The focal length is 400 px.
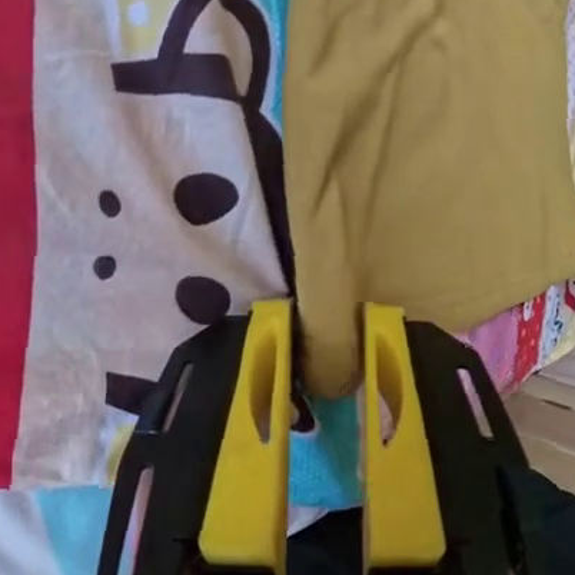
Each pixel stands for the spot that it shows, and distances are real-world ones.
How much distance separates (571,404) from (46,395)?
2446 mm

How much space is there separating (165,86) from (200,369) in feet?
0.26

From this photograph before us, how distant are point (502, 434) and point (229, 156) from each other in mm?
109

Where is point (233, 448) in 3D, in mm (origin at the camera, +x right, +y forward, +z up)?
(-11, 77, -32)

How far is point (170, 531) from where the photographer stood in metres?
0.06

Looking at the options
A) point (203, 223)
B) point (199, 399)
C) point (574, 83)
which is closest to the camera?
point (199, 399)

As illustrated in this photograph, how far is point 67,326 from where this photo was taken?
9.8 centimetres

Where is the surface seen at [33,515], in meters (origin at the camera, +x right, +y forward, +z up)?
(-0.076, 0.093, -0.064)

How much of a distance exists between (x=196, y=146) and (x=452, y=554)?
0.397 ft

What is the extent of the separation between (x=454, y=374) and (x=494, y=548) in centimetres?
4.5

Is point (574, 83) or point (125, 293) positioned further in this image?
point (574, 83)

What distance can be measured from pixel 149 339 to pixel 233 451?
50mm

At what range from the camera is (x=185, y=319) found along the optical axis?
12.0cm

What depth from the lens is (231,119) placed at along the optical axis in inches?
4.78

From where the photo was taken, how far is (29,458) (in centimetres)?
9.2

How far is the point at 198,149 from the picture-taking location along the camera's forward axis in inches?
4.65

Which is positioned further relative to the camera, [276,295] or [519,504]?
[276,295]

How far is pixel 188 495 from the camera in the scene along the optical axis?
2.69 inches

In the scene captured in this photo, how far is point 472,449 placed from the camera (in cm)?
7.3

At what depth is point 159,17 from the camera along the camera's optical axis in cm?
10.2

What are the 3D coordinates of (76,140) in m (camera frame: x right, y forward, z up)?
(-0.055, 0.095, 0.038)

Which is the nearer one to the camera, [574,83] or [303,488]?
[303,488]

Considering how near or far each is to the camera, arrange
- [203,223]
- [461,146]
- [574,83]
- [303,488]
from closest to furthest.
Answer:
[203,223] < [303,488] < [461,146] < [574,83]
